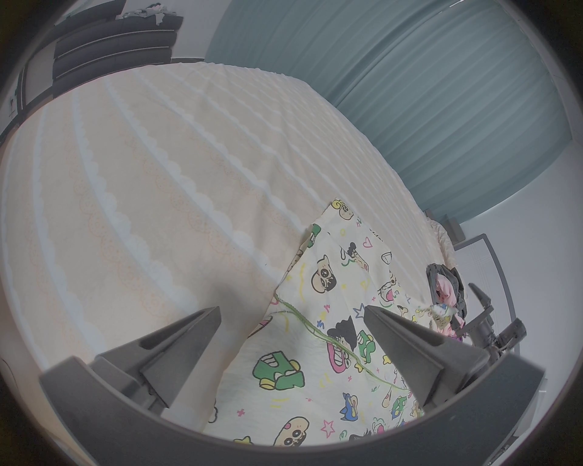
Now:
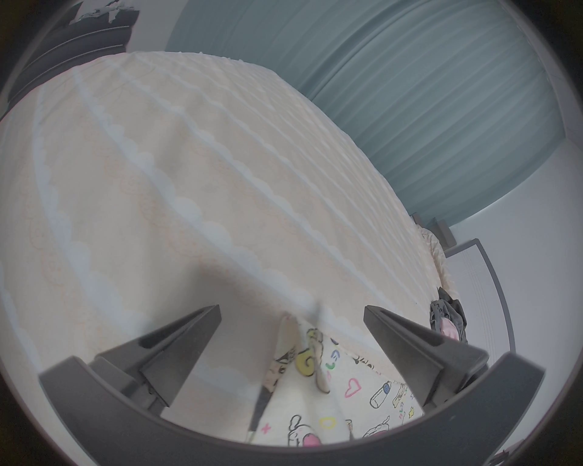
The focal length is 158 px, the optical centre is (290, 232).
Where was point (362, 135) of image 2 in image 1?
[379, 137]
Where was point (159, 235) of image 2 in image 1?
[290, 151]
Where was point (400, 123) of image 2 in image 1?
[412, 127]
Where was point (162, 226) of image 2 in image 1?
[290, 150]
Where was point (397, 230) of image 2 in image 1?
[398, 203]
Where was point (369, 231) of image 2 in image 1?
[372, 188]
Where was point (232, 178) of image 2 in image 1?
[306, 144]
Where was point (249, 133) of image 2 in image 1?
[307, 128]
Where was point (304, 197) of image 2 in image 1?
[334, 159]
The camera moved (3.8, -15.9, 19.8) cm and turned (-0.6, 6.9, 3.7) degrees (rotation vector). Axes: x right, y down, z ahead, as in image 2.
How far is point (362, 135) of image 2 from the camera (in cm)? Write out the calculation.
Match in image 1: (379, 137)
Lens distortion: too large to triangulate
Estimated depth ~ 97.4 cm
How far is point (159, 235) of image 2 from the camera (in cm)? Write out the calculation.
Match in image 1: (290, 151)
Lens distortion: too large to triangulate
Estimated depth ~ 8.2 cm
